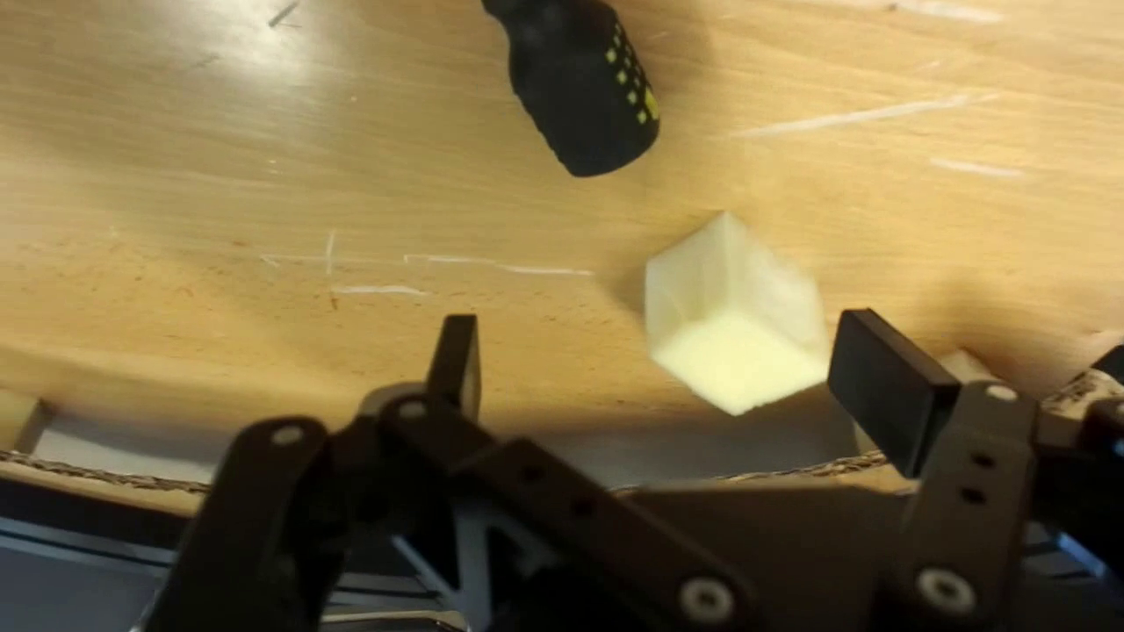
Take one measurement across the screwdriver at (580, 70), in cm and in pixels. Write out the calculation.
True size ~ 3.1 cm
Opposite edges: (519, 99), (632, 46)
Size in the image = sqrt((632 - 519)**2 + (99 - 46)**2) = 125 px
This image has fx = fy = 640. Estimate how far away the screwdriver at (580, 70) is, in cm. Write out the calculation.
Depth = focal length * true size / size in the image = 640 * 3.1 / 125 = 15.9 cm
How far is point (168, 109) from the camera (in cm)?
21.7
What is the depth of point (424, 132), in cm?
21.3
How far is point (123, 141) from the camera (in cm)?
22.9
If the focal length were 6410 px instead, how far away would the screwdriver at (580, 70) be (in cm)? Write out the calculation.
Depth = focal length * true size / size in the image = 6410 * 3.1 / 125 = 159.0 cm
